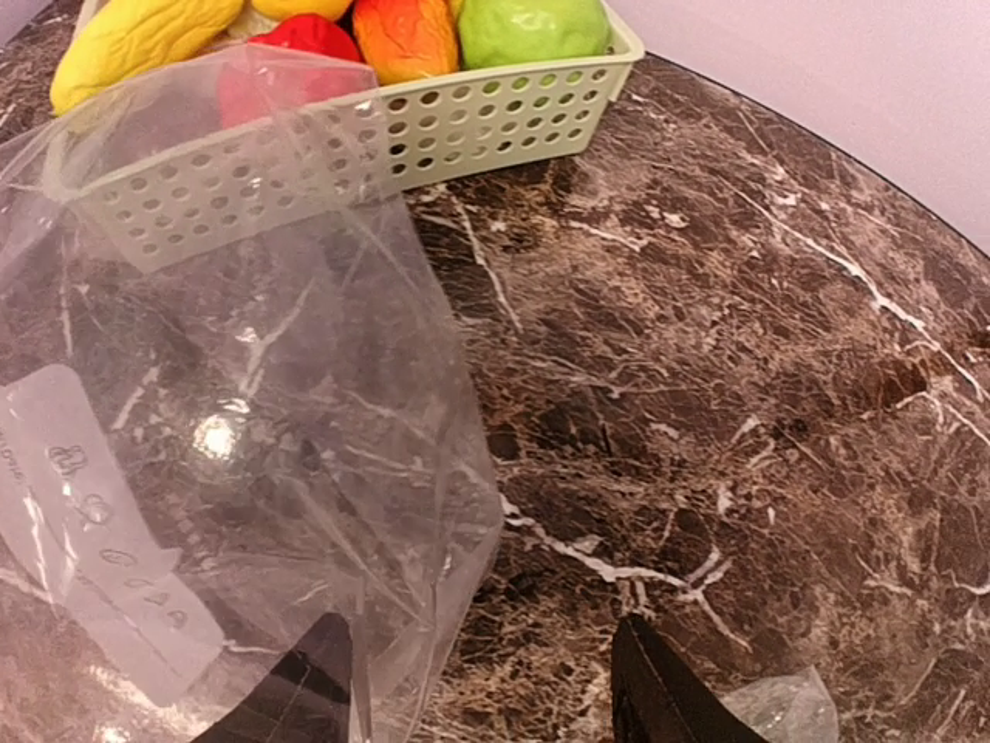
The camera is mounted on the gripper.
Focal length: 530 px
<question>my fingertips and the basket seen at (458, 124): how far apart?
Options: 0.224 m | 0.906 m | 0.569 m | 0.357 m</question>
<answer>0.224 m</answer>
<question>find the forward offset of the food seen at (407, 37) from the fingertips along the tool axis
Options: 0.200 m | 0.408 m | 0.286 m | 0.583 m</question>
<answer>0.200 m</answer>
<question>If the gripper moves 0.2 m in the direction it points, is it still short of the bag seen at (252, 511), or not?
Options: Yes | No</question>
<answer>No</answer>
<question>The gripper must shift which way to line up with the bag seen at (252, 511), left or right?
Options: right | left</question>
<answer>left</answer>
<question>Determine the left-right offset of the food seen at (407, 37) from the fingertips.
Options: right 0.036 m | left 0.036 m</question>
<answer>left 0.036 m</answer>
